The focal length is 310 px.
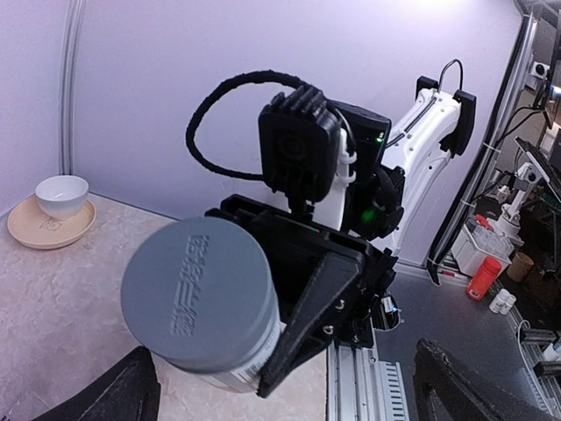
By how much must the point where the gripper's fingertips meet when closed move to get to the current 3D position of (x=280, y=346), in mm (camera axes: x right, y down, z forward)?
(-1, 7, 29)

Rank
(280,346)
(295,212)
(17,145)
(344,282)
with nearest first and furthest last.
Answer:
(280,346) < (344,282) < (295,212) < (17,145)

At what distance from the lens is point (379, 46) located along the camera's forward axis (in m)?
0.54

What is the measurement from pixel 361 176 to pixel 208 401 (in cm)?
32.5

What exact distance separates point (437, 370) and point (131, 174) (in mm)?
796

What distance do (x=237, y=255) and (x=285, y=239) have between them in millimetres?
79

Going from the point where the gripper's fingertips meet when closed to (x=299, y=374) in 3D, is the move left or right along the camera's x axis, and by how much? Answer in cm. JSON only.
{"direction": "right", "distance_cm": 2.5}

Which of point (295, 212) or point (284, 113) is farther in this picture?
point (295, 212)

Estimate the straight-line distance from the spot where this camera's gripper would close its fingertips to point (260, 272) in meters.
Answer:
0.03

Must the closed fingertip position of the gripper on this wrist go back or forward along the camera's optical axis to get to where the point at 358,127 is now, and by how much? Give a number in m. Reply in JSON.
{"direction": "forward", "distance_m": 0.118}

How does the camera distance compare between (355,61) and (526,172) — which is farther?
(526,172)

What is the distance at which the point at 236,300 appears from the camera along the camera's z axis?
0.09m

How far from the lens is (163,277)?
9.3cm

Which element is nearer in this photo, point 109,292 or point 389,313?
point 109,292

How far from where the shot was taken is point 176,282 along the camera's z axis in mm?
92

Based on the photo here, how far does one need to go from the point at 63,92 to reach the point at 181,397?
74.2 centimetres

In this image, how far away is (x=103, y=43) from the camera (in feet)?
1.90

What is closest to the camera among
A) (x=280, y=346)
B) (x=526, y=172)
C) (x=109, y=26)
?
(x=280, y=346)

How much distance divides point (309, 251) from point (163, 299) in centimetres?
9.5

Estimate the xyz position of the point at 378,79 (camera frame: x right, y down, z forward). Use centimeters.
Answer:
(19.7, -26.8, 57.2)

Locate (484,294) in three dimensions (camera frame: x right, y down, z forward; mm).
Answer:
(524, 215, 663)

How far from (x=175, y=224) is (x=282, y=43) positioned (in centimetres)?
57.1

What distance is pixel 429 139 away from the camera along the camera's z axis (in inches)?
13.25

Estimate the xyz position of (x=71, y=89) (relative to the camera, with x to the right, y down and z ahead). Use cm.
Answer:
(-53.8, -31.3, 62.5)

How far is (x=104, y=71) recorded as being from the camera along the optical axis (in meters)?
0.61

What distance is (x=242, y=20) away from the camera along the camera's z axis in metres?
0.55

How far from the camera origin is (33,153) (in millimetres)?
577
